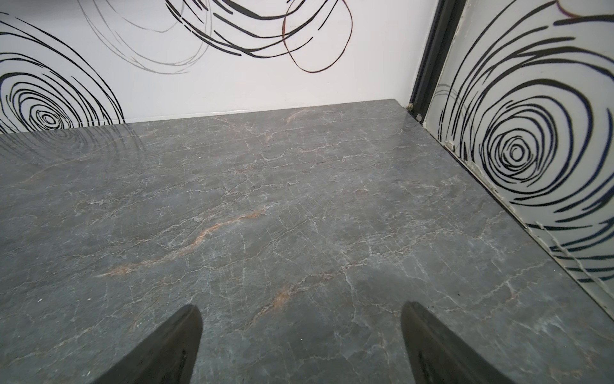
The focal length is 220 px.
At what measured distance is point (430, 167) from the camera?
11.86 inches

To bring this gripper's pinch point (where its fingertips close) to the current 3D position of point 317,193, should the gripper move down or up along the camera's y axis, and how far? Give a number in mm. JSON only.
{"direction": "up", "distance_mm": 48}

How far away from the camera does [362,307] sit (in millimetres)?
181

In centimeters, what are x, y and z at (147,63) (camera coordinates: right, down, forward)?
(-28.1, -21.8, 39.3)

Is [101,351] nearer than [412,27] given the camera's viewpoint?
Yes

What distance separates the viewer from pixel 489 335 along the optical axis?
16.3 cm

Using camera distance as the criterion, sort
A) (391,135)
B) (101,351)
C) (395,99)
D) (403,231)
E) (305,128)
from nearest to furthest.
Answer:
1. (101,351)
2. (403,231)
3. (391,135)
4. (305,128)
5. (395,99)

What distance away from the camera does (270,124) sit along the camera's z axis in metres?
0.412

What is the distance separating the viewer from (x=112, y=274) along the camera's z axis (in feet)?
0.698

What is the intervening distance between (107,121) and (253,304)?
0.504 m

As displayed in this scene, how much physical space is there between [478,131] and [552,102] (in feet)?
0.314

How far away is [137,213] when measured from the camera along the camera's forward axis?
0.268 m

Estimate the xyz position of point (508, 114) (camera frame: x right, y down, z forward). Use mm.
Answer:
(285, -98, 294)

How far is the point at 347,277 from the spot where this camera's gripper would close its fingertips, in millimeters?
116

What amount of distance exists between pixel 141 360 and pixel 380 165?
12.00 inches

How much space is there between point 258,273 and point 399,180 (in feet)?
0.684

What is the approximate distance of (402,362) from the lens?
0.507 ft

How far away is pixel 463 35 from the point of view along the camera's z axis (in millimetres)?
357

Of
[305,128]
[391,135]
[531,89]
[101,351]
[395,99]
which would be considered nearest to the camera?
[101,351]

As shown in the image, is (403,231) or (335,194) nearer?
(403,231)

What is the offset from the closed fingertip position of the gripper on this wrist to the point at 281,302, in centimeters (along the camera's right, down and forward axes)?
(-1.7, 4.0, 9.2)

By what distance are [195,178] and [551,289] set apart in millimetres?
399

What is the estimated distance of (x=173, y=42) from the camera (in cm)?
37.7

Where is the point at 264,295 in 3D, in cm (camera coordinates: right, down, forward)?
(-3.3, 8.7, 19.2)

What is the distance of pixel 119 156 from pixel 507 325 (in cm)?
52.6

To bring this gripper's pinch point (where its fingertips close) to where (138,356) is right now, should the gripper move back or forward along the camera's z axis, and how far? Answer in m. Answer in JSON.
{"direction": "back", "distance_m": 0.030}

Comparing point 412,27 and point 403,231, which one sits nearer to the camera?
point 403,231
